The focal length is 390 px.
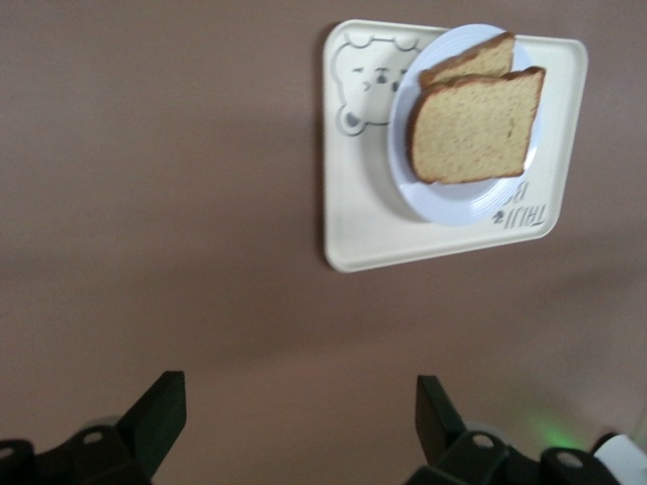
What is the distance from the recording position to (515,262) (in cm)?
59.4

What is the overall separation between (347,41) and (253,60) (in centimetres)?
10.0

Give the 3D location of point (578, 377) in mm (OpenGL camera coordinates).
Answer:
(498, -258, -767)

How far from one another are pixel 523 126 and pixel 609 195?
1.092ft

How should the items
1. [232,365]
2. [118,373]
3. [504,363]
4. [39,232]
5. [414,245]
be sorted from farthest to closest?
[504,363], [414,245], [232,365], [118,373], [39,232]

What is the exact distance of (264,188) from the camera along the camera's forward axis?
40.8 cm

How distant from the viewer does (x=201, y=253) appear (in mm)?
403

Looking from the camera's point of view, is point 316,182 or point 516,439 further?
point 516,439

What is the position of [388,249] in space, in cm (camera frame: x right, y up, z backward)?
(7.8, -0.3, -49.2)

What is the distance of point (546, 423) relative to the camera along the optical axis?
0.770 meters

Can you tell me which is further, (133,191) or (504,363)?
(504,363)

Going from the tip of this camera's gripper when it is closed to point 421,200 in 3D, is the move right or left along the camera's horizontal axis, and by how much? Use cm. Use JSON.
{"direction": "right", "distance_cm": 12.1}

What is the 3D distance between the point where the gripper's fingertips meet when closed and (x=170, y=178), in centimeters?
27.8

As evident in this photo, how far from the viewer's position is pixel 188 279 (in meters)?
0.405

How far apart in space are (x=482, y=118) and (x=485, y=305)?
0.303 metres

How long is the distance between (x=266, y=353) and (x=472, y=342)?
33.0 cm

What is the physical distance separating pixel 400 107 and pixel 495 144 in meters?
0.114

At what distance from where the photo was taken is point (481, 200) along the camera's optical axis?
51.3cm

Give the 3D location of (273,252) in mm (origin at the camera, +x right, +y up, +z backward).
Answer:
(-59, -6, -434)

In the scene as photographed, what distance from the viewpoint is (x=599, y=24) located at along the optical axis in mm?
522

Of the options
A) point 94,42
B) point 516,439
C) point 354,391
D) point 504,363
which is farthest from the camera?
point 516,439

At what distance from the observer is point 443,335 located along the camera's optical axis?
0.577 m

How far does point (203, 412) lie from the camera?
45.7cm

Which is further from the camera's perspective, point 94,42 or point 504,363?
point 504,363

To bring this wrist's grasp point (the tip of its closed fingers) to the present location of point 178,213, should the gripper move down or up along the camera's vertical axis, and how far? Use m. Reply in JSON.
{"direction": "up", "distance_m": 0.095}

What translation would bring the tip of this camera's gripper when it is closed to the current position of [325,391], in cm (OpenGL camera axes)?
(0.8, -13.0, -35.7)

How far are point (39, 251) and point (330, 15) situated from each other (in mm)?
349
